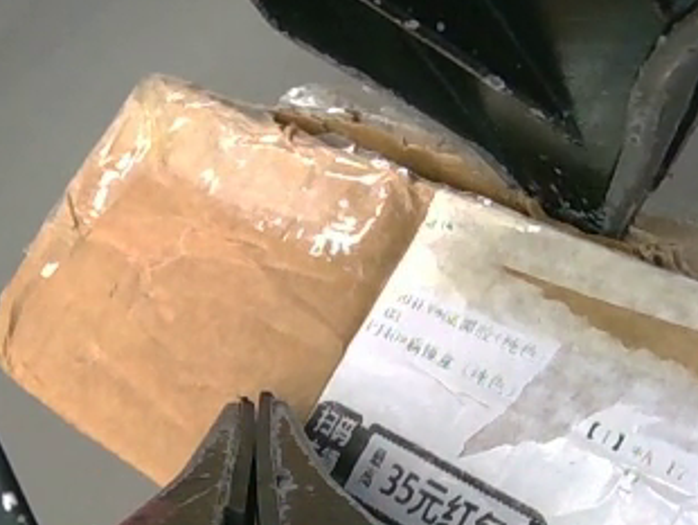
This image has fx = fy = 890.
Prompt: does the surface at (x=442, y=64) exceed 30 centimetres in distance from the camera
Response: no

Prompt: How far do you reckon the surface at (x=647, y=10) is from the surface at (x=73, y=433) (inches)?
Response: 7.9 inches

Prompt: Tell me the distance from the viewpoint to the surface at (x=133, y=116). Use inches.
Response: 7.2 inches

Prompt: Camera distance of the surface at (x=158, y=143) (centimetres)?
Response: 17.8 centimetres

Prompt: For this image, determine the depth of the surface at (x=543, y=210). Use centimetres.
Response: 15.8 centimetres

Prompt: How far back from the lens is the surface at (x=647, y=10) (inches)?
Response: 4.0 inches

